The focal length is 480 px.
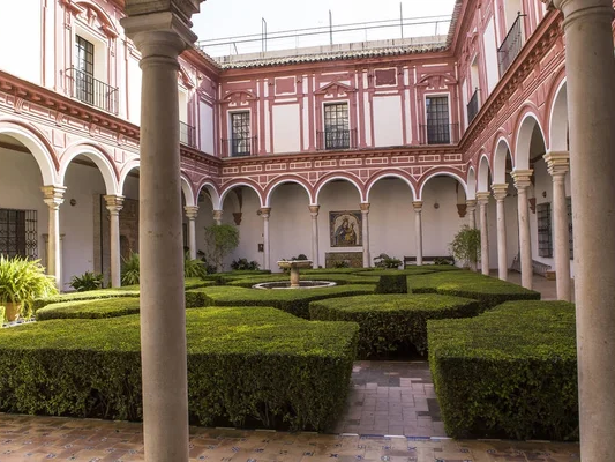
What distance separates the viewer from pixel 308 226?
916 inches

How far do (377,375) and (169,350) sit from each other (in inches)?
145

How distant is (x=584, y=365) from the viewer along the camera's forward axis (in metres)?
2.42

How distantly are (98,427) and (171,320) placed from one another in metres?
2.16

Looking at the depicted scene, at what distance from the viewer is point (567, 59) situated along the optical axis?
8.35 ft

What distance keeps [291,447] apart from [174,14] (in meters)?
3.11

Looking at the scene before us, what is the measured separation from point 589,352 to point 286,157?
18644mm

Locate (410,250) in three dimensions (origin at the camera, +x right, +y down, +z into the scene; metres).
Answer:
(4.81, 0.89, 22.41)

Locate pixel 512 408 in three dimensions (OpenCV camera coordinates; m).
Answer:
(1.57, 1.35, 3.65)

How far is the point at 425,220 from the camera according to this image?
73.2 ft

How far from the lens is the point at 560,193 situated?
880 centimetres

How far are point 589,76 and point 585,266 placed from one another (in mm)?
954

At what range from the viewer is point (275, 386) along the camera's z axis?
12.8ft

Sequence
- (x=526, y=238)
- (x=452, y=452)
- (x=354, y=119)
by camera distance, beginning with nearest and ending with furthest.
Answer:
(x=452, y=452), (x=526, y=238), (x=354, y=119)

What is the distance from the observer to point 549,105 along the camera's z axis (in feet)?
28.0

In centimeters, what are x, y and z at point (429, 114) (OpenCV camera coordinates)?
(517, -491, 2023)

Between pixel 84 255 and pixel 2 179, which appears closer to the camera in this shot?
pixel 2 179

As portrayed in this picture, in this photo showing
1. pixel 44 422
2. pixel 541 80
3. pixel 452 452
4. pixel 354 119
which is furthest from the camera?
pixel 354 119

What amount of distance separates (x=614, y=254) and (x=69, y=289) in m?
16.8

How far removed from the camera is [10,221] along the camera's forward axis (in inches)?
558

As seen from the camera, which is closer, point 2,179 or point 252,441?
point 252,441

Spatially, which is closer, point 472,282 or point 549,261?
point 472,282

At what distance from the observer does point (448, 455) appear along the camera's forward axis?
344cm
